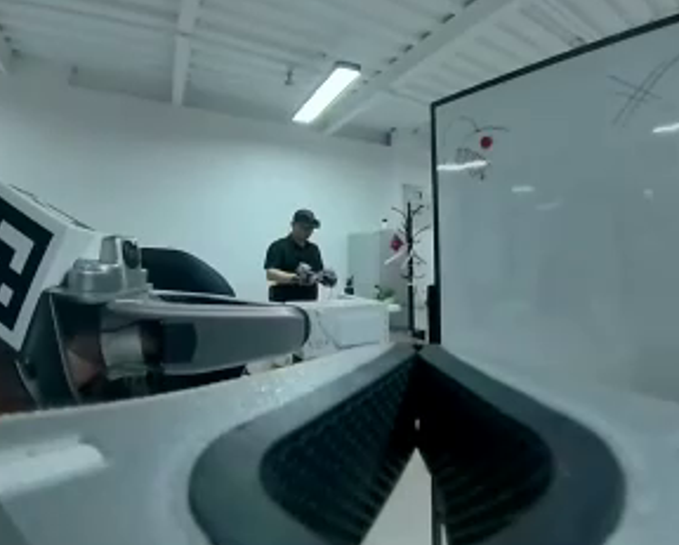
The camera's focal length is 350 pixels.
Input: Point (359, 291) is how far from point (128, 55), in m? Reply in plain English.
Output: Roughly 3.25 m in a straight line.
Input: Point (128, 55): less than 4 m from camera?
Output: yes
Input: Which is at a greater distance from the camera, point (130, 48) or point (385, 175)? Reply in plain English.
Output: I think point (385, 175).
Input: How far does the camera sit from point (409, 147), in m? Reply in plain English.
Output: Approximately 4.14 m.
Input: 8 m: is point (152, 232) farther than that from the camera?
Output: no
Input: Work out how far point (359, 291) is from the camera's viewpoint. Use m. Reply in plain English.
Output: Estimated at 3.87 m.
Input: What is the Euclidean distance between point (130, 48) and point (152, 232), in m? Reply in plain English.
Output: About 1.77 m apart.
